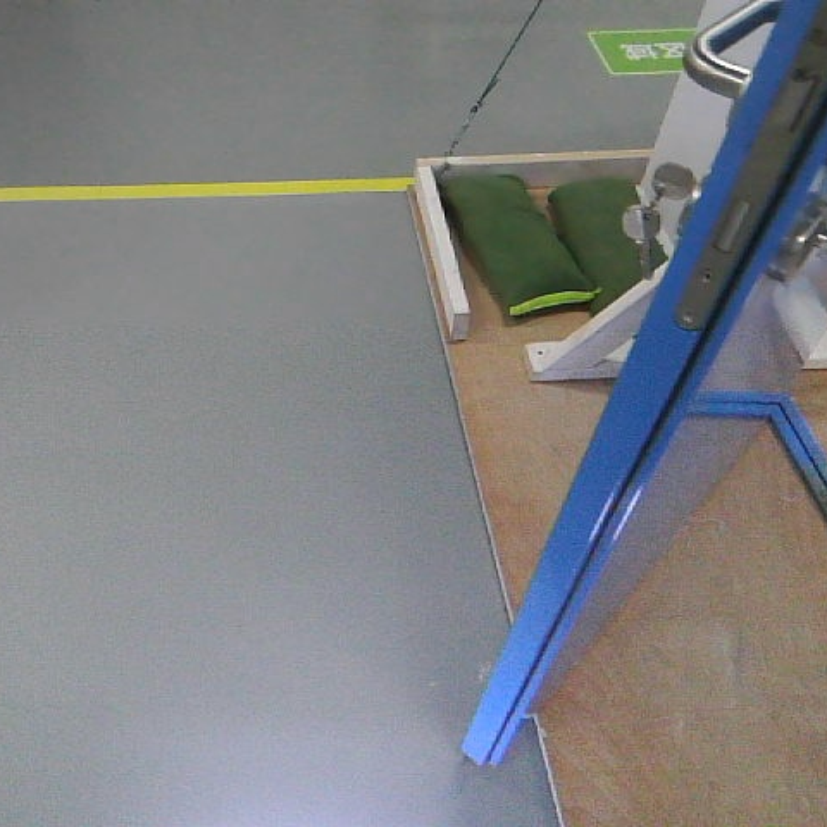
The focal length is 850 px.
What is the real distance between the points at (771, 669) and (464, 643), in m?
0.461
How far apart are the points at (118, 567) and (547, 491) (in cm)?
76.6
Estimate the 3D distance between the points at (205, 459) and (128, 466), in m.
0.143
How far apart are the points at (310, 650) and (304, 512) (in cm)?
26.6
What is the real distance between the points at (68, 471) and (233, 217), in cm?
80.3
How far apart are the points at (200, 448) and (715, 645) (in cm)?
93.8
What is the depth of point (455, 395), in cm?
167.9
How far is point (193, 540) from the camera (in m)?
1.482
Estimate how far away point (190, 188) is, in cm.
212.1
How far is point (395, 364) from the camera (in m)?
1.755
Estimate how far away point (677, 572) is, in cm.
141.6
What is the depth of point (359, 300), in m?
1.874
